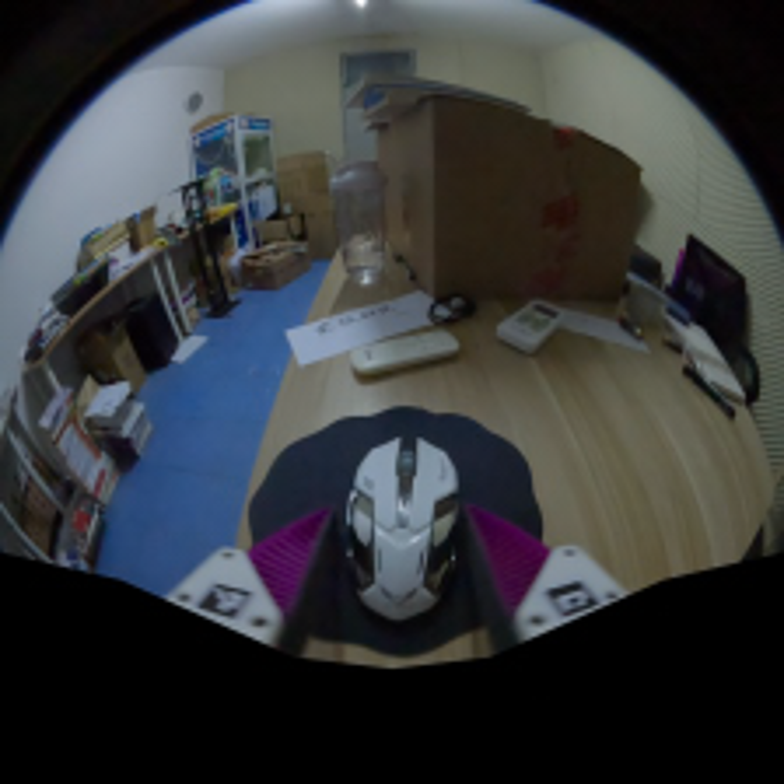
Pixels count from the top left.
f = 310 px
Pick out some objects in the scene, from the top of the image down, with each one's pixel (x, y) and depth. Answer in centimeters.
1. large cardboard box: [299, 176], 237.2 cm
2. clear plastic bottle: [358, 187], 38.9 cm
3. large cardboard box: [481, 197], 33.3 cm
4. large cardboard box: [320, 229], 268.7 cm
5. large cardboard box: [281, 264], 226.2 cm
6. white paper sheet: [372, 323], 40.1 cm
7. white handheld device: [530, 327], 35.5 cm
8. white paper sheet: [607, 330], 38.5 cm
9. white power strip: [418, 348], 33.4 cm
10. black mouse pad: [316, 470], 23.5 cm

